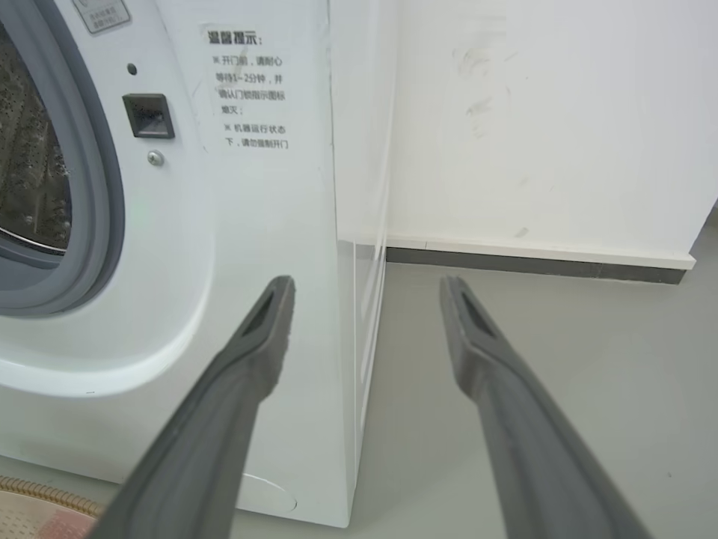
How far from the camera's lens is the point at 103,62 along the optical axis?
173mm

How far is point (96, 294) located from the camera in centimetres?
27.4

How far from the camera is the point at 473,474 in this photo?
0.50 m

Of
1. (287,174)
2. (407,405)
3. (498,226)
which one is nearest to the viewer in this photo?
(287,174)

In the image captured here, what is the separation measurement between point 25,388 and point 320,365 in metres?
0.31

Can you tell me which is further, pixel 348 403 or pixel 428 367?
pixel 428 367

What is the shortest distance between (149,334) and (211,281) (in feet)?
0.38

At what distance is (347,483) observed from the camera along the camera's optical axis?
1.199 feet

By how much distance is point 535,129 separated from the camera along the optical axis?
69.1cm

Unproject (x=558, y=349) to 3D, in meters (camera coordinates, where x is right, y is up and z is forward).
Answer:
(0.370, -0.148, 0.680)

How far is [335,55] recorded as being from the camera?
0.492ft

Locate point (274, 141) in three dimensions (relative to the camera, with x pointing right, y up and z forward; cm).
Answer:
(-3.8, 5.7, 16.4)

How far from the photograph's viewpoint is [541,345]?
0.69 metres

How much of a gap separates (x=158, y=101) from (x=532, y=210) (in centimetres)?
76.2

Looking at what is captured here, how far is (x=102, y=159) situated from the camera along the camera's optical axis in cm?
20.6

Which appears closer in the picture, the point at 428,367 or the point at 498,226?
the point at 428,367

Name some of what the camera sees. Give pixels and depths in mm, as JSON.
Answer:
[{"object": "dark skirting strip", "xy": [535, 266], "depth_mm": 843}]

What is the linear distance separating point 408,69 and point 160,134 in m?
0.61
